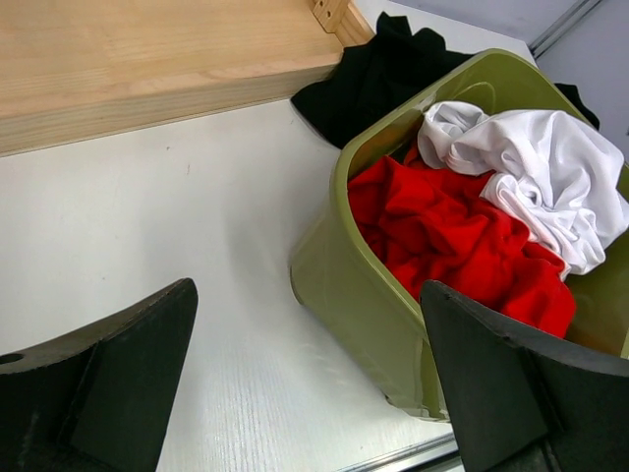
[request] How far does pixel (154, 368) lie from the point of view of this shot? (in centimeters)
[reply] 10.9 cm
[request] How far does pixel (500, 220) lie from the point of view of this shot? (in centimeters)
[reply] 30.0 cm
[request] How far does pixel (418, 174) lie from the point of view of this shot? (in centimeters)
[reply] 35.6 cm
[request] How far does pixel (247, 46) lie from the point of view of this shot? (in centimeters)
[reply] 50.8 cm
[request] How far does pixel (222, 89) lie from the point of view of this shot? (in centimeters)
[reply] 42.2 cm
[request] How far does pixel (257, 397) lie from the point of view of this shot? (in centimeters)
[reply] 34.5 cm
